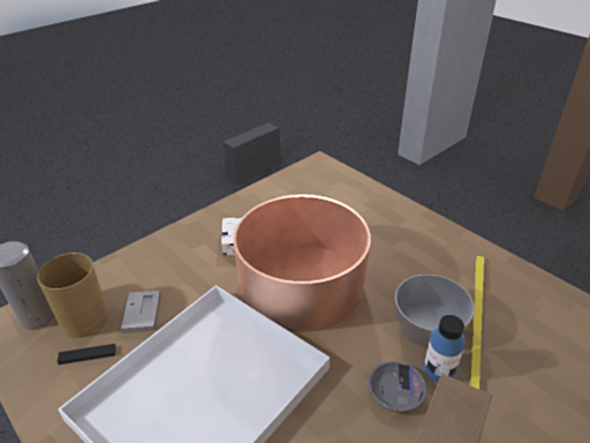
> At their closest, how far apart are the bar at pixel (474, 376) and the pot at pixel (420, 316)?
15 millimeters
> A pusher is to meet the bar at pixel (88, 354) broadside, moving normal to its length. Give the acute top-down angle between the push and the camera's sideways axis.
79 degrees
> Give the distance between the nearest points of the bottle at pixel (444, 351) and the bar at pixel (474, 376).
20 millimeters
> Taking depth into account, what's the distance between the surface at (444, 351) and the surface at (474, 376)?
77 millimeters
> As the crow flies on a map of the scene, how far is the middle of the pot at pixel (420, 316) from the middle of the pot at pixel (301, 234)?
209 millimeters
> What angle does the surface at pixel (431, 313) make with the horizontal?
0 degrees
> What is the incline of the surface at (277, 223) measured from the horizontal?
88 degrees
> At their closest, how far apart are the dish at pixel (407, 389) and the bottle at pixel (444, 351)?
13 millimeters
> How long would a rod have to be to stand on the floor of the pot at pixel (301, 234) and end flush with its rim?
103 millimeters
